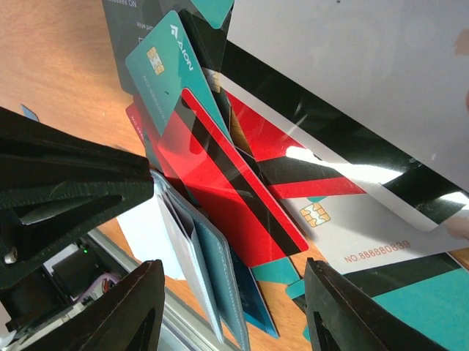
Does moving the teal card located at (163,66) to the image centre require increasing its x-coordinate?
Yes
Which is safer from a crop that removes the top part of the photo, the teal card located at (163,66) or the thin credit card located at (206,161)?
The thin credit card
